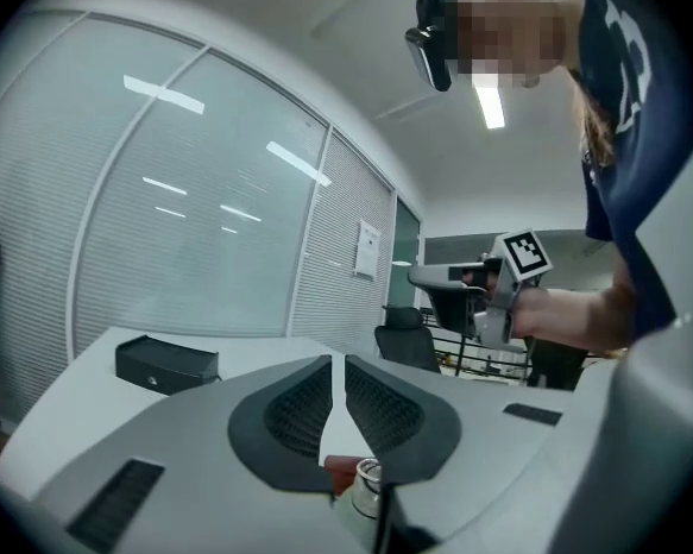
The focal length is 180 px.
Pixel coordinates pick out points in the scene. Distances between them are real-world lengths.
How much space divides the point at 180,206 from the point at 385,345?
4.177 ft

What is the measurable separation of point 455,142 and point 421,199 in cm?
107.5

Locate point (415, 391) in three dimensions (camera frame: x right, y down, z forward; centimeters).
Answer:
(2.9, 4.9, 6.7)

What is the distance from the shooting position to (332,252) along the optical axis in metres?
1.317

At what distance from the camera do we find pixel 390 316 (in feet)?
3.662

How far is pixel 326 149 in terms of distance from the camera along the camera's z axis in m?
1.213

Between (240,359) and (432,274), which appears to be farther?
(240,359)

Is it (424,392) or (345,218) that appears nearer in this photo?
(424,392)

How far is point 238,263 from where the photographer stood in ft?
2.694

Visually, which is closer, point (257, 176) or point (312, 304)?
point (257, 176)

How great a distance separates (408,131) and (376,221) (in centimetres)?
174.6

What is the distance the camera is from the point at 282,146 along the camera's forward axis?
95.6 cm

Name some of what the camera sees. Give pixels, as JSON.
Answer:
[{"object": "container", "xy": [371, 483]}, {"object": "black box", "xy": [165, 363]}, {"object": "cloth", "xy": [346, 470]}]

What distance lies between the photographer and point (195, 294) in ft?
2.196

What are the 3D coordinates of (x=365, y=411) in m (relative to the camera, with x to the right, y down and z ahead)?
(0.011, 0.076, 0.088)

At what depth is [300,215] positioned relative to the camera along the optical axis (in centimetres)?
109.7

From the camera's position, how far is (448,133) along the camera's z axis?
1.997 meters

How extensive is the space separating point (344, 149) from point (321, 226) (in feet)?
2.707
